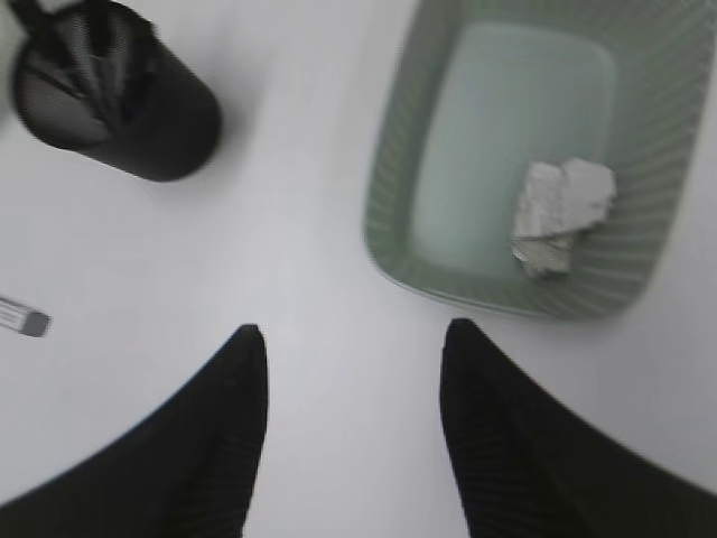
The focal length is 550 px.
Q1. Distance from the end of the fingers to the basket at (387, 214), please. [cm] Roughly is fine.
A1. About 23 cm

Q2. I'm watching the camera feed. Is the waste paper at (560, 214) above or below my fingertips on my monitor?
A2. Above

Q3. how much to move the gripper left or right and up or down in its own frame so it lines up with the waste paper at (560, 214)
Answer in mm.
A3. Right 119 mm and down 38 mm

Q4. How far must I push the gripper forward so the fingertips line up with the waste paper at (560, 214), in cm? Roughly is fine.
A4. About 19 cm

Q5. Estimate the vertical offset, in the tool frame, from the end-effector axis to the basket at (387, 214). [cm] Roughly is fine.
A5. Down 5 cm

